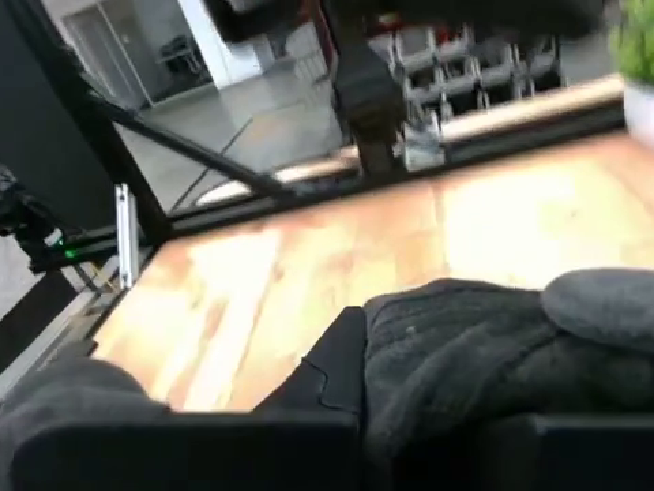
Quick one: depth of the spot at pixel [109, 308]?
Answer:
about 584 millimetres
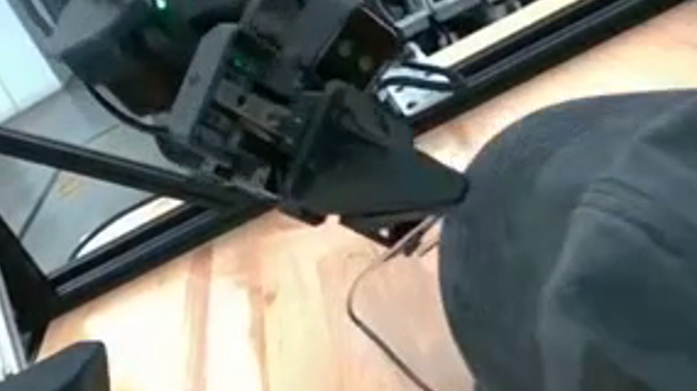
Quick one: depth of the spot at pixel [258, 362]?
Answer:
about 533 millimetres
